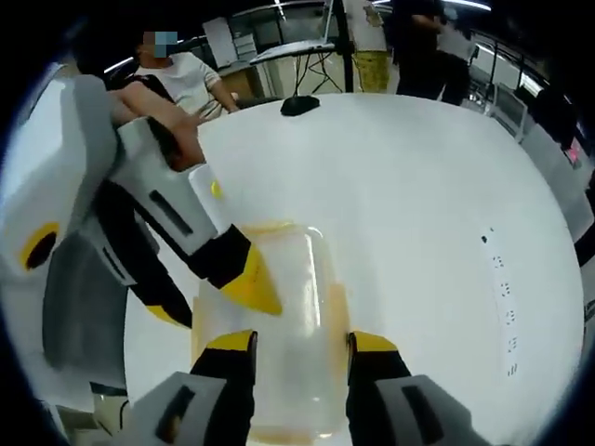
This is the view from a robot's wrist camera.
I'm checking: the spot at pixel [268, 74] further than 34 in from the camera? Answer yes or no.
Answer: Yes
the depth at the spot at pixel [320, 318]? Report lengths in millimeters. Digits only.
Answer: 191
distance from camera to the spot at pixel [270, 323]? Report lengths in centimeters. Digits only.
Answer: 19.6
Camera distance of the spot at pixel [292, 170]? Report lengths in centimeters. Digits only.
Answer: 30.1
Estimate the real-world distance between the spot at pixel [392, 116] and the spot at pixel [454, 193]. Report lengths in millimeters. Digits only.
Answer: 246
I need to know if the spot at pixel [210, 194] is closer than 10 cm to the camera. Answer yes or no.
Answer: Yes
